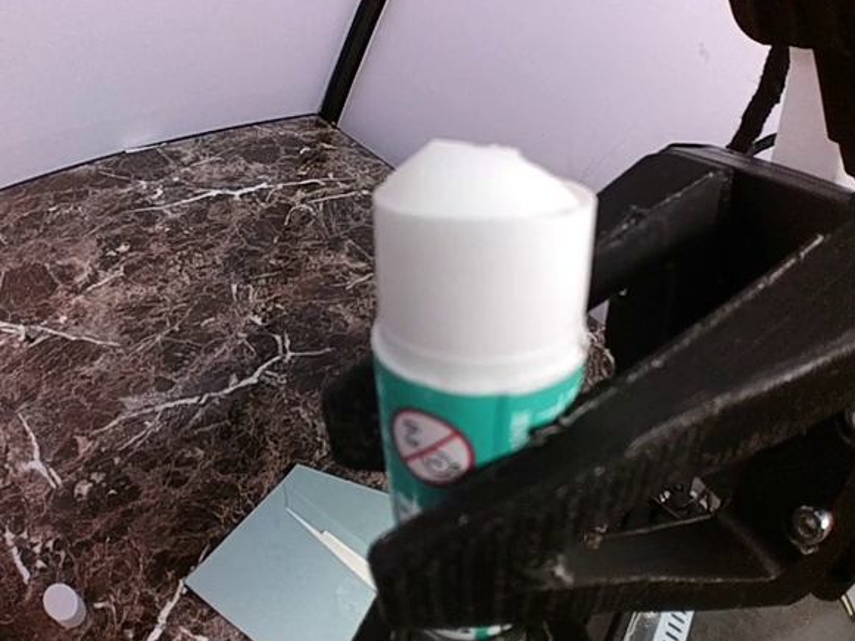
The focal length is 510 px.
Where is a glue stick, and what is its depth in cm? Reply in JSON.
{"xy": [486, 237], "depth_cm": 4.6}
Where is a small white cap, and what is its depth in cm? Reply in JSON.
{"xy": [64, 604], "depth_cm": 19.7}
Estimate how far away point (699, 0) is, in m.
0.515
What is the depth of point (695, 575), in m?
0.060
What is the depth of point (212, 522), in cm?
30.0
